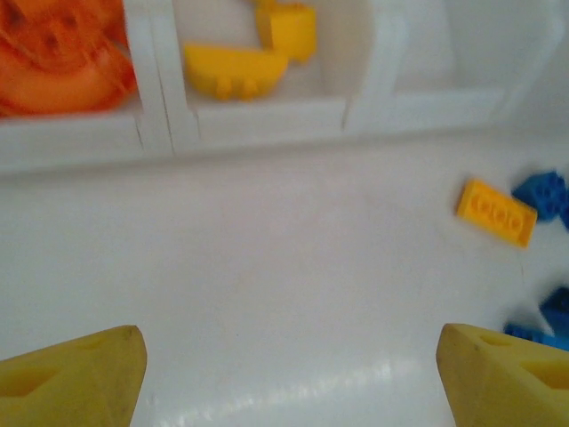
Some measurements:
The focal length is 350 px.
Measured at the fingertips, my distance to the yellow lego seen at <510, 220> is 25.7 cm.
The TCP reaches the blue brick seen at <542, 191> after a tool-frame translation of 19.8 cm to the right, 3.0 cm down and 18.3 cm forward.
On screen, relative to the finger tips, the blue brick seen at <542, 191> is higher.
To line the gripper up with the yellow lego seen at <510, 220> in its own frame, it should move 17.7 cm to the right and 5.3 cm down.
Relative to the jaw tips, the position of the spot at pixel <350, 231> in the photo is higher.
